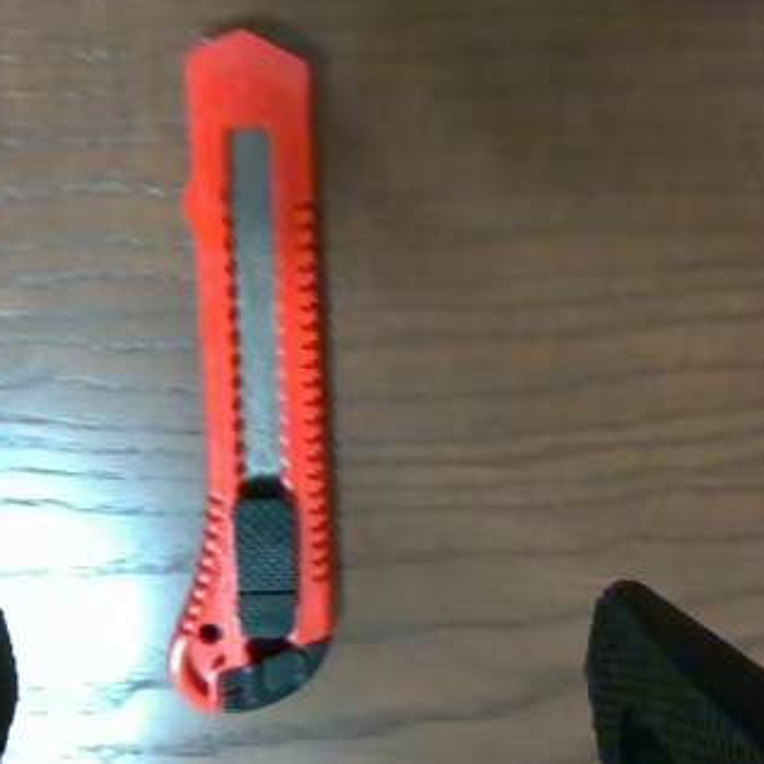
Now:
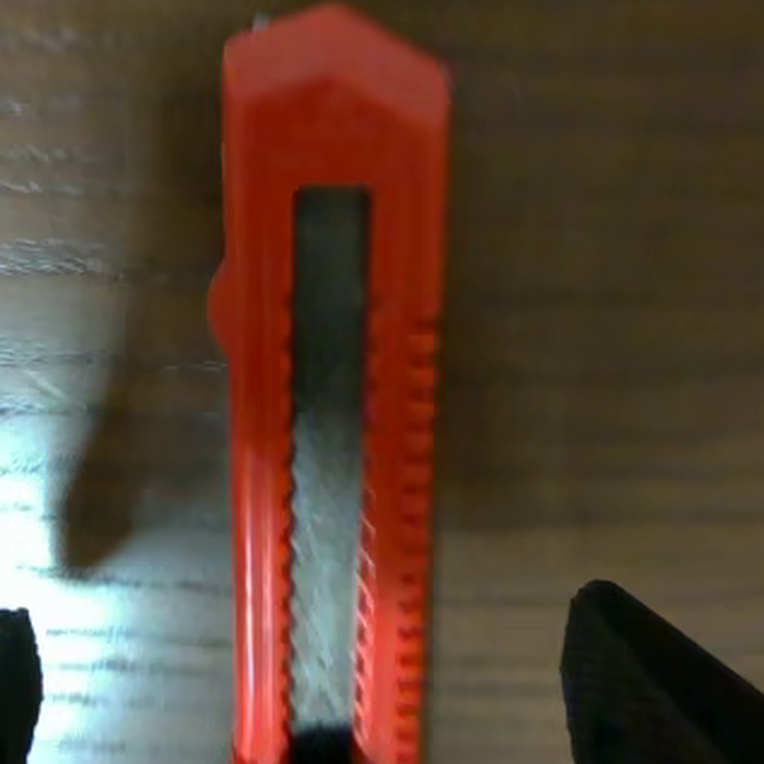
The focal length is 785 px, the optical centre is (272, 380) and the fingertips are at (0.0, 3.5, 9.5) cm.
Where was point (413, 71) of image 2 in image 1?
[286, 63]
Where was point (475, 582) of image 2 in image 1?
[359, 383]
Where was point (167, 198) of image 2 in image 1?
[158, 143]
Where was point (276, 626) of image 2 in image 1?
[228, 402]
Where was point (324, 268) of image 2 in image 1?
[246, 174]
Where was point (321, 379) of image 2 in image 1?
[247, 240]
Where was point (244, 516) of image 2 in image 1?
[207, 332]
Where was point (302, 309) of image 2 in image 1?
[233, 198]
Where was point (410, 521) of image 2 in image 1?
[306, 328]
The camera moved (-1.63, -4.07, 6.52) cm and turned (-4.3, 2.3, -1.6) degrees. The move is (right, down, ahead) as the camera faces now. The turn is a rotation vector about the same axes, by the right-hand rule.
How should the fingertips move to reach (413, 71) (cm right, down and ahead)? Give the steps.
In image 1: (286, 63)
Lens distortion: small
Without the rotation = (286, 63) rotated by (4.3, -2.3, 1.6) degrees = (264, -8)
Parallax in x = 264 − 413 = -149 px
Pixels from centre = 264 − 272 = -8 px
Depth = (focal length × move right − pixels from centre × move ahead) / parallax = (785 × (-1.63) − (-8) × 6.52) / (-149) = (-1279.55 − (-52.16)) / (-149) = -1227.39 / (-149) = 8.2 cm
Right of the camera = (x − centre x) × depth / focal length = (413 − 272) × 8.2 / 785 = 1.5 cm
Down from the camera = (y − centre y) × depth / focal length = (71 − 380) × 8.2 / 785 = -3.2 cm
From the fingertips = (right, down, depth) − fingertips = (1.5, -3.2, 8.2) − (0.0, 3.5, 9.5) = (1.5, -6.7, -1.3) cm
Would closing now pinch that exact spot? no
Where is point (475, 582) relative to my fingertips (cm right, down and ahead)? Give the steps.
In image 1: (359, 383)
Lens distortion: small
Without the rotation = (359, 383) rotated by (4.3, -2.3, 1.6) degrees = (328, 326)
Parallax in y = 326 − 582 = -256 px
Pixels from centre = 326 − 380 = -54 px
Depth = (focal length × move down − pixels from centre × move ahead) / parallax = (785 × (-4.07) − (-54) × 6.52) / (-256) = (-3194.95 − (-352.08)) / (-256) = -2842.87 / (-256) = 11.1 cm
Right of the camera = (x − centre x) × depth / focal length = (475 − 272) × 11.1 / 785 = 2.9 cm
Down from the camera = (y − centre y) × depth / focal length = (582 − 380) × 11.1 / 785 = 2.9 cm
From the fingertips = (right, down, depth) − fingertips = (2.9, 2.9, 11.1) − (0.0, 3.5, 9.5) = (2.9, -0.6, 1.6) cm
Would closing now pinch that exact spot? no
